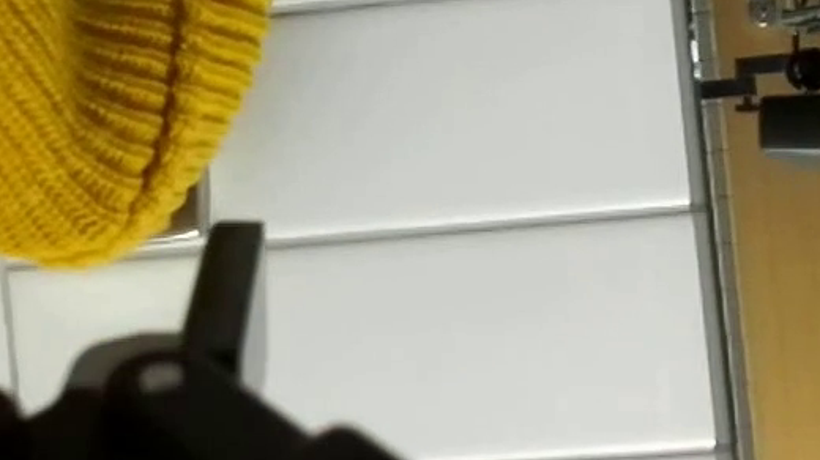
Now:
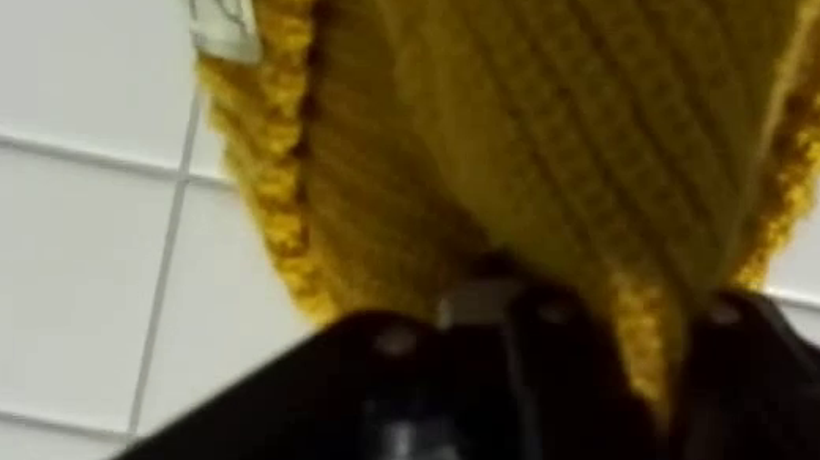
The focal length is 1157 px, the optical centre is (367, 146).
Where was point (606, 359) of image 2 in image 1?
on the gripper
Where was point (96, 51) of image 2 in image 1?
out of view
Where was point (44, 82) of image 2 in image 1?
out of view
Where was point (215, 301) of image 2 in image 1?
out of view
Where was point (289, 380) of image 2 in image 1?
on the gripper
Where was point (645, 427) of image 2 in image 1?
on the gripper
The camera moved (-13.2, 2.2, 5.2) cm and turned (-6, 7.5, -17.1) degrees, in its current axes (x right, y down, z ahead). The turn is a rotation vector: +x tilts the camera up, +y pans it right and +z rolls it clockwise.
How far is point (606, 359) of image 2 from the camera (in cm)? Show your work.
Same point in image 1: it moves with the camera, so can't triangulate
Estimated depth ~ 11.9 cm
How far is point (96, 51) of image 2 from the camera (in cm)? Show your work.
Same point in image 1: out of view, so can't triangulate
Estimated depth ~ 31.1 cm
